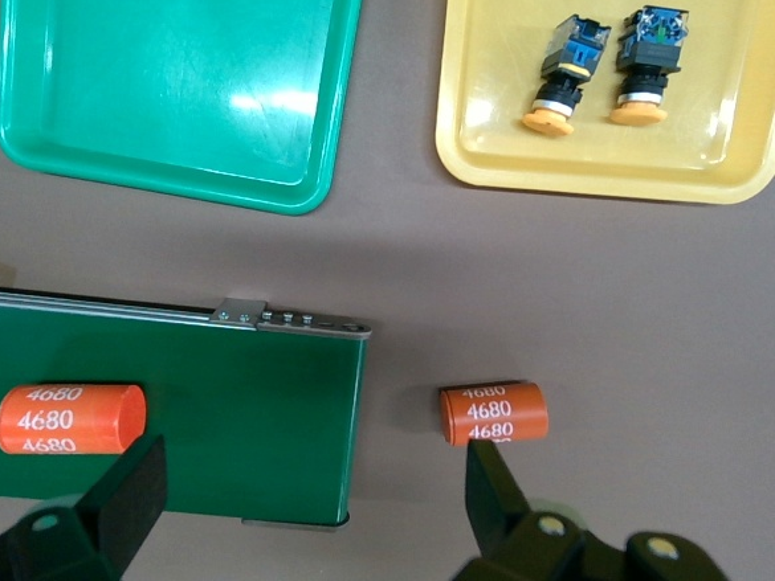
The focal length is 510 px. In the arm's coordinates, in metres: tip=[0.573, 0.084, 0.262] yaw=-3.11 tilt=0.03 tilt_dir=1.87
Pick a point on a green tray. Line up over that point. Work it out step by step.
Green tray: at (179, 70)
Where the gripper would land: (335, 290)
Error right in the image ≈ -0.118 m
Error up in the image ≈ 0.176 m
Image right, in the arm's axes = (cos(yaw), sin(yaw)) = (cos(-3.11), sin(-3.11)) = (-1.000, -0.032)
Image up, in the arm's axes = (-sin(yaw), cos(yaw)) = (0.032, -1.000)
Move = error right · image right + error up · image up = -0.118 · (-1.000, -0.032) + 0.176 · (0.032, -1.000) = (0.124, -0.172) m
Target = tip + move = (0.573, 0.084) + (0.124, -0.172) = (0.697, -0.088) m
Length of the move = √(0.124² + (-0.172)²) = 0.212 m
Already lined up (within 0.02 m)? 0.212 ≥ 0.02, so no
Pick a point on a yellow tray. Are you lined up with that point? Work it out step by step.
Yellow tray: at (712, 154)
Where the gripper would land: (335, 290)
Error right in the image ≈ 0.306 m
Error up in the image ≈ 0.106 m
Image right, in the arm's axes = (cos(yaw), sin(yaw)) = (cos(-3.11), sin(-3.11)) = (-1.000, -0.032)
Image up, in the arm's axes = (-sin(yaw), cos(yaw)) = (0.032, -1.000)
Move = error right · image right + error up · image up = 0.306 · (-1.000, -0.032) + 0.106 · (0.032, -1.000) = (-0.303, -0.116) m
Target = tip + move = (0.573, 0.084) + (-0.303, -0.116) = (0.270, -0.032) m
Length of the move = √((-0.303)² + (-0.116)²) = 0.324 m
Lined up (within 0.02 m)? 0.324 ≥ 0.02, so no
